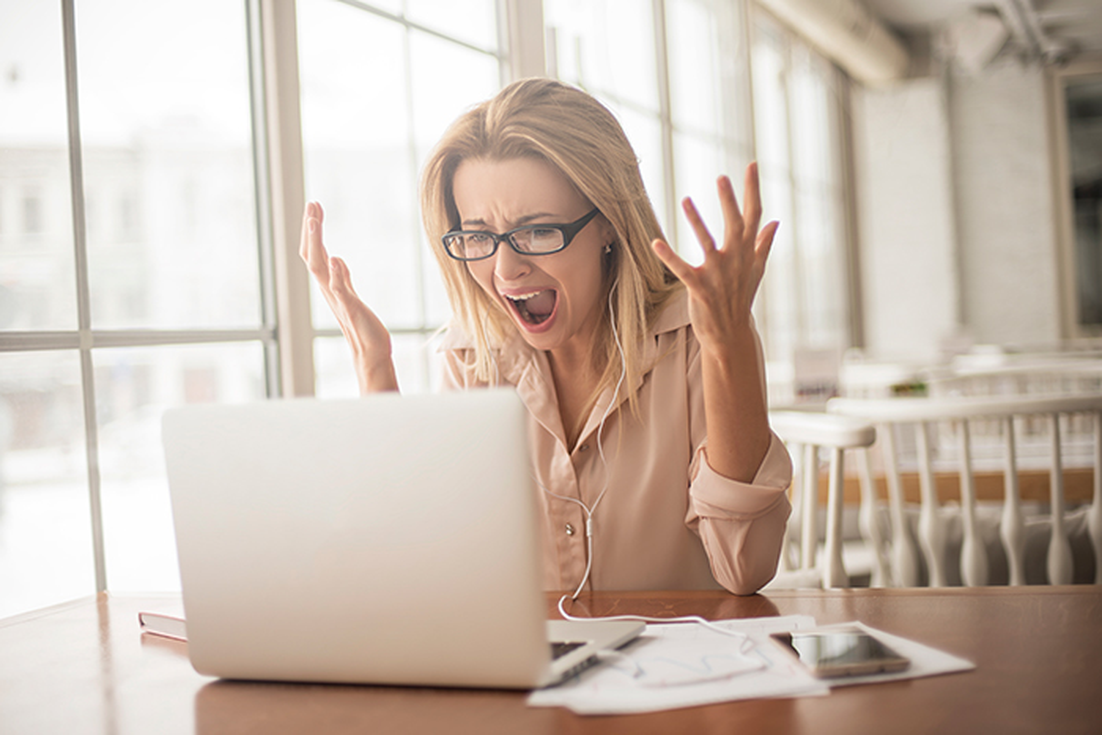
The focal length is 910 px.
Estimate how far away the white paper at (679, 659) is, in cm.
71.6
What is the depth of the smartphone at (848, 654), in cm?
74.2
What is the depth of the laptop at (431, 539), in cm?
70.1
